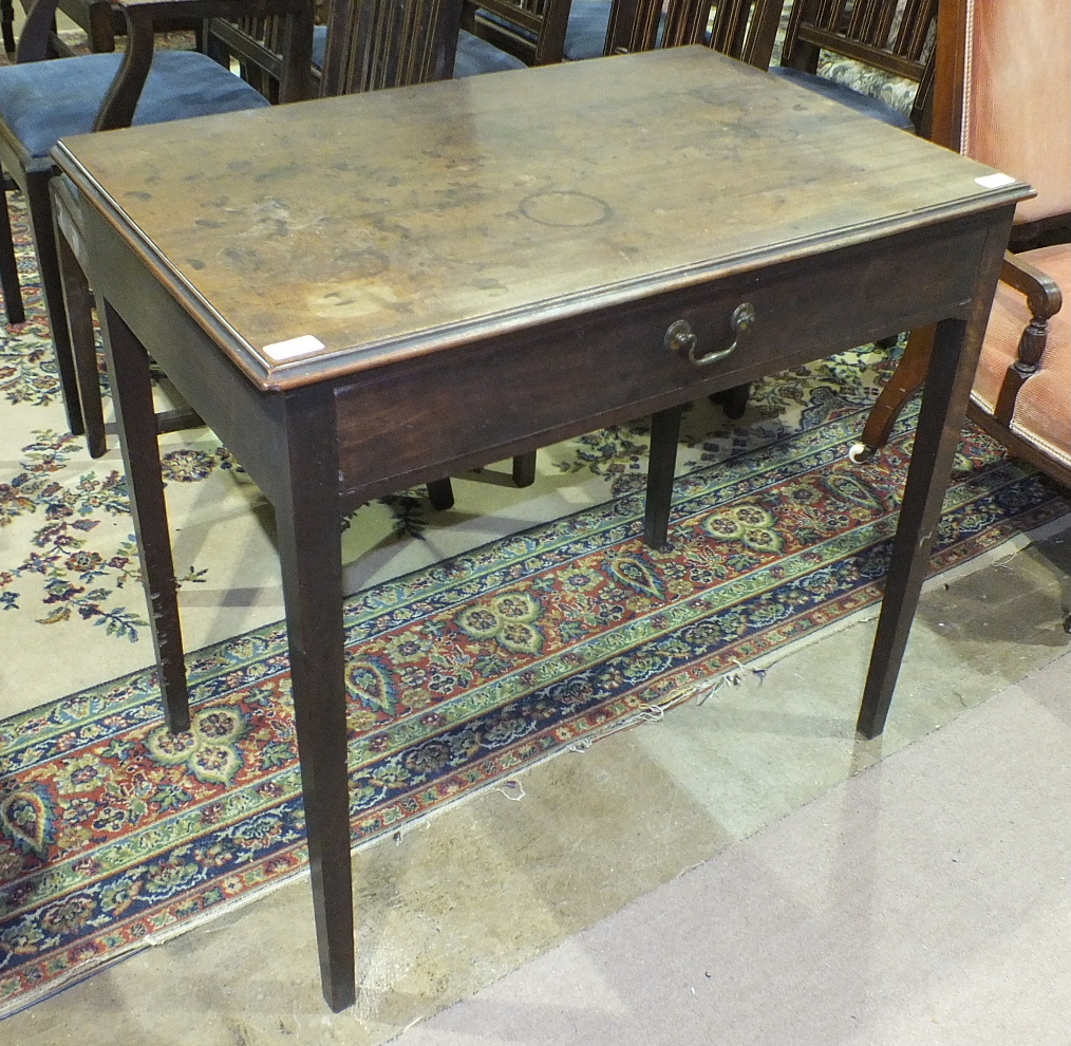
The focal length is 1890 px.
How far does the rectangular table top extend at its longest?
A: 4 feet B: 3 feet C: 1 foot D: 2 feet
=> B
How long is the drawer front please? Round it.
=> 2 feet
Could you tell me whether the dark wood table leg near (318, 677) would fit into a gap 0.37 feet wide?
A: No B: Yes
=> B
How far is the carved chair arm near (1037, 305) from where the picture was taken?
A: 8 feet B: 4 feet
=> A
